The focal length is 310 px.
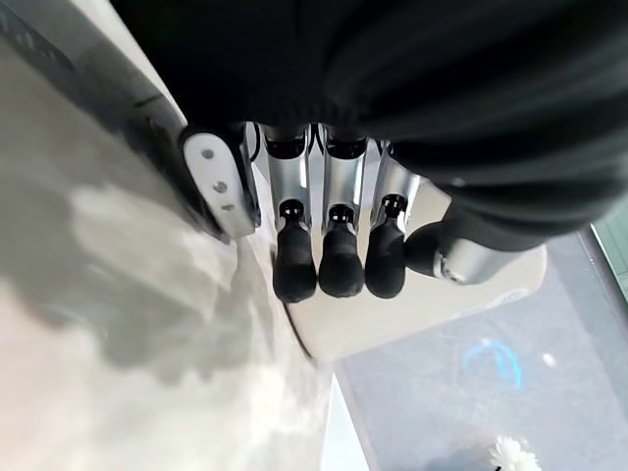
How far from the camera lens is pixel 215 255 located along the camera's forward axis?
10.7 centimetres

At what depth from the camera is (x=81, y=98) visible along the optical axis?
0.226ft

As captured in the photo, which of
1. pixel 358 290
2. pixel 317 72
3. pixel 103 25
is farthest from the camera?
pixel 358 290

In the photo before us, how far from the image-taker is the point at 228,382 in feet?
0.303

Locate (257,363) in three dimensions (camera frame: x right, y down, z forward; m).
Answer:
(-0.025, 0.042, 0.119)

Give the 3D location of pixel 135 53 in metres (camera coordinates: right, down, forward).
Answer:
(-0.058, -0.063, 0.096)

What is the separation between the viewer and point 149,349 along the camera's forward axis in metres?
0.065

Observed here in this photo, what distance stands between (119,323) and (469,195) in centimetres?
7.8

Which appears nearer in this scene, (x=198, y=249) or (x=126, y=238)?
(x=126, y=238)

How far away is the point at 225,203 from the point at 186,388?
0.180 ft

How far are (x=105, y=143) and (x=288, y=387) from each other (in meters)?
0.124

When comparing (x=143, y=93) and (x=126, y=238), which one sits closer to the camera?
(x=126, y=238)

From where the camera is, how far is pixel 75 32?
0.235 ft

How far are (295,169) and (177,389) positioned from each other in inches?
3.34

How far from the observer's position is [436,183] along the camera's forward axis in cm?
7.4

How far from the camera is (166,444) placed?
0.207 ft

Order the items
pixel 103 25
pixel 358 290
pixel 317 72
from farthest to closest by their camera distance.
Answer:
pixel 358 290 → pixel 103 25 → pixel 317 72

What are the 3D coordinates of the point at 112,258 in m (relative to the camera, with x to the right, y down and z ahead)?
(-0.042, 0.001, 0.062)

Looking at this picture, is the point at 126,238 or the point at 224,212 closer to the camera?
the point at 126,238

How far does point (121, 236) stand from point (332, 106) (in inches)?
2.08

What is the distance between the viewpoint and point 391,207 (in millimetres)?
124

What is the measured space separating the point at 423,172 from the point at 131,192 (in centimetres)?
7.0

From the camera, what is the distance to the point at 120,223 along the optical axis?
0.220 feet
